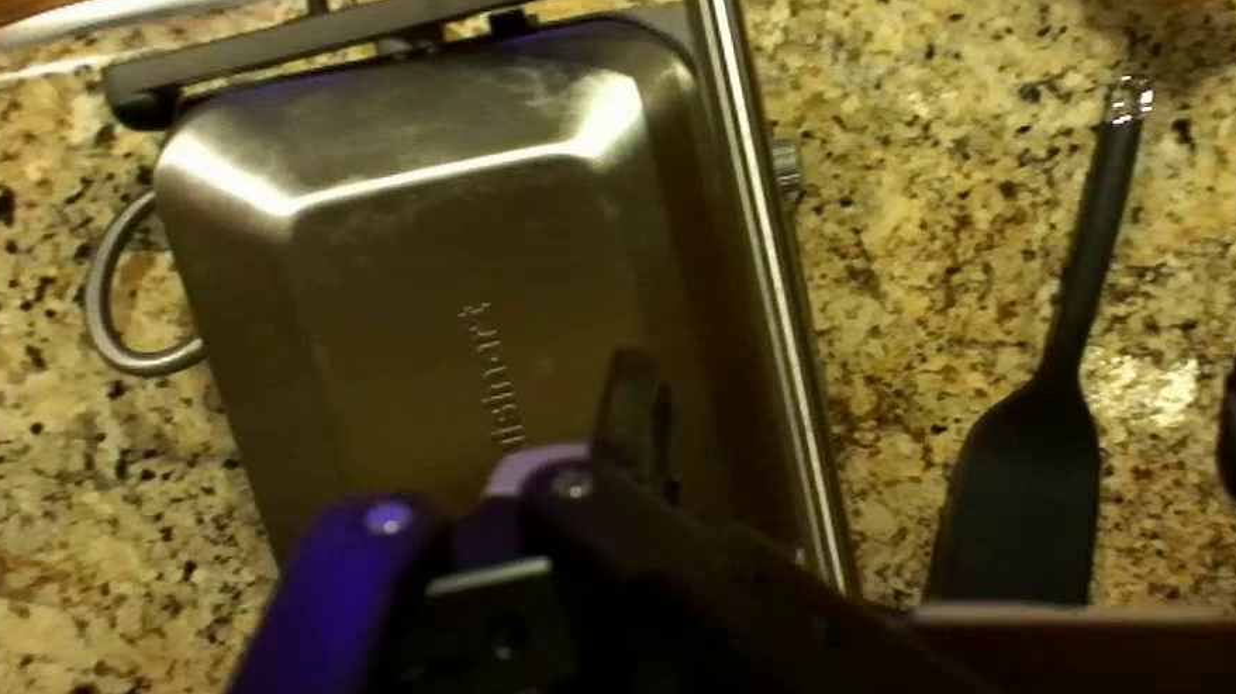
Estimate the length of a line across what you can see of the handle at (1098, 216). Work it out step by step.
Real span ≈ 17.7 cm
Edges: (1058, 378), (1134, 77)
Apparent span = √((1134 - 1058)² + (378 - 77)²) = 310 px
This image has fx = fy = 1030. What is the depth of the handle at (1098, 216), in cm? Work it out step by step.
Distance from the camera = focal length · real span / apparent span = 1030 · 17.7 / 310 = 58.8 cm
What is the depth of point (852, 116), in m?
0.572
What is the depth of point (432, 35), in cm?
42.4
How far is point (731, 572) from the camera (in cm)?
9.3
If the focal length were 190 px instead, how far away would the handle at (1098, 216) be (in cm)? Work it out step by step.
Distance from the camera = focal length · real span / apparent span = 190 · 17.7 / 310 = 10.8 cm
